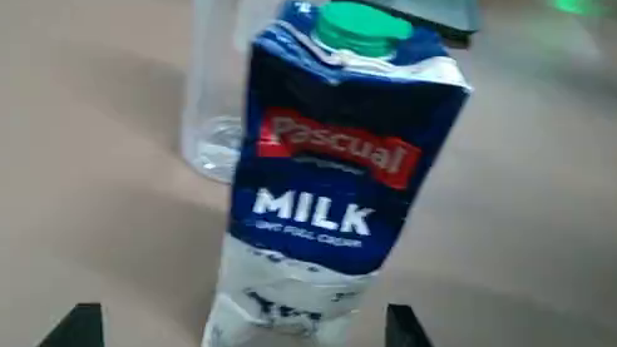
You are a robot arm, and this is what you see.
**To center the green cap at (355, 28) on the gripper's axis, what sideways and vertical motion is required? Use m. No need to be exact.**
0.04 m to the right; 0.09 m up.

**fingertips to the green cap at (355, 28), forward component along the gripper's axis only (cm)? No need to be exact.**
Approx. 4 cm.

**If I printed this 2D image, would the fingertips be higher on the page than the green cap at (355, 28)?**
No.

